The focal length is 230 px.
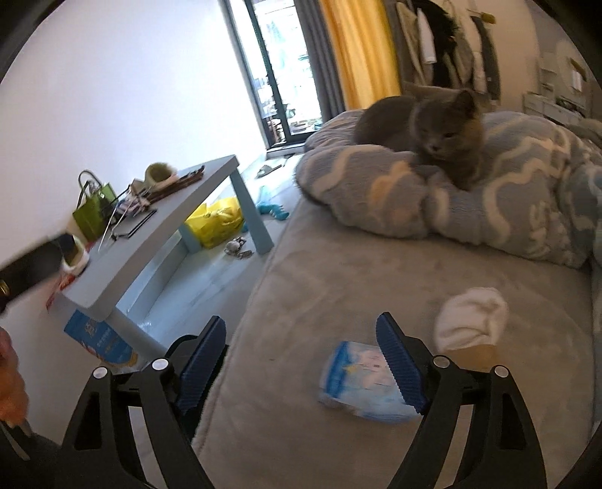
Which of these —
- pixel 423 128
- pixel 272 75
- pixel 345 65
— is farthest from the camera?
pixel 272 75

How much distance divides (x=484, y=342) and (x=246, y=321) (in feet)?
0.731

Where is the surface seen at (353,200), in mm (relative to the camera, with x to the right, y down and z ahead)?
(59, -59, 246)

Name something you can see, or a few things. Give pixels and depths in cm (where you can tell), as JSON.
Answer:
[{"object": "white cloth", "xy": [470, 320], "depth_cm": 13.3}, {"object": "table", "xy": [169, 226], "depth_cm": 50.9}, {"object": "quilt", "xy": [508, 196]}, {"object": "blue-and-white packet", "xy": [358, 380], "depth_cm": 14.4}, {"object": "yellow bag", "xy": [218, 222], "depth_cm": 114.7}, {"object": "grey cat", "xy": [433, 124], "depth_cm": 21.9}]

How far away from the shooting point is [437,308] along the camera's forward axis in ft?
0.628

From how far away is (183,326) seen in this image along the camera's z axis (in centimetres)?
81.8

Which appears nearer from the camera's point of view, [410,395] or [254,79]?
[410,395]

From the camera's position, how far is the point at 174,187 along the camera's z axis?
639 mm

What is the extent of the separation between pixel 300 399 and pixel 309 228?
23.5 centimetres

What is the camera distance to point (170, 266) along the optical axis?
42.59 inches

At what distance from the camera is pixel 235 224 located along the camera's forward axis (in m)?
1.196

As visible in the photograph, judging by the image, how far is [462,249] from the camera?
0.242 metres

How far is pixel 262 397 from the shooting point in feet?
0.528

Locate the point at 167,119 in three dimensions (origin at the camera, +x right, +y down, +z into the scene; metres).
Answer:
(-0.753, -0.763, 0.980)

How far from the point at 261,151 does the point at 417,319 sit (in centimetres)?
225.3

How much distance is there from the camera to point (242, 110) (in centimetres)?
173.5

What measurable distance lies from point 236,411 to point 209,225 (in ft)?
3.616

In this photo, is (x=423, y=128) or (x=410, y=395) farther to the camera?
(x=423, y=128)
